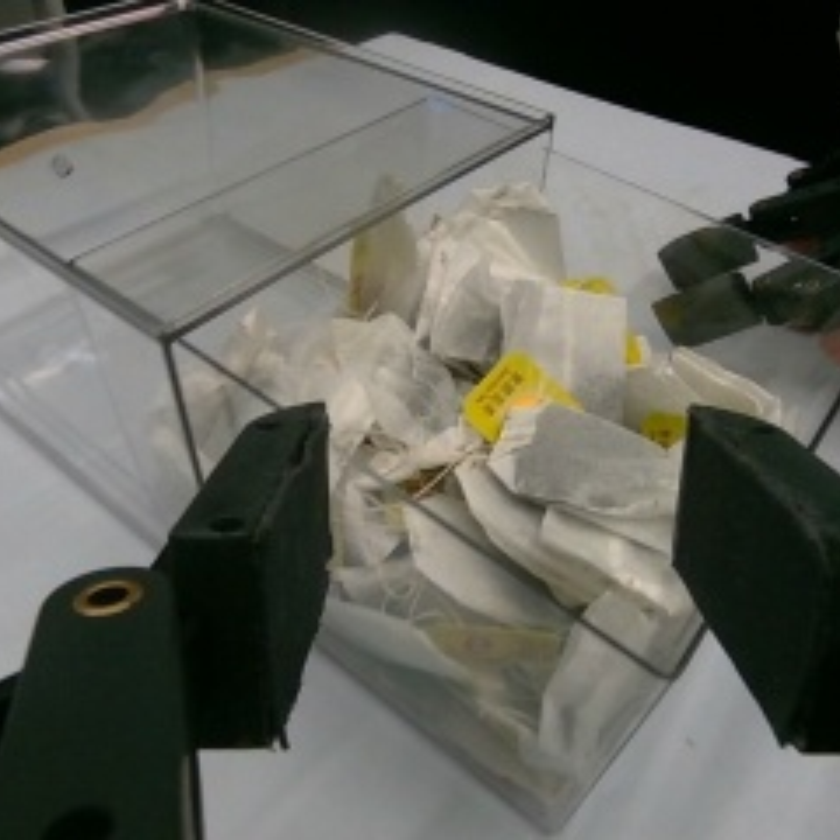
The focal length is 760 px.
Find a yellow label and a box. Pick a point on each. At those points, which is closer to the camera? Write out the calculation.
Yellow label: pixel (516, 386), depth ≈ 22.1 cm
Box: pixel (159, 183), depth ≈ 36.2 cm
Depths: 22.1 < 36.2
Closer to the camera: yellow label
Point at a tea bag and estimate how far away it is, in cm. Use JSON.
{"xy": [568, 460], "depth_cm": 19.8}
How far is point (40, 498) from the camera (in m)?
0.27
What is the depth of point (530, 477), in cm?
19.6
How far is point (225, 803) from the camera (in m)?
0.20
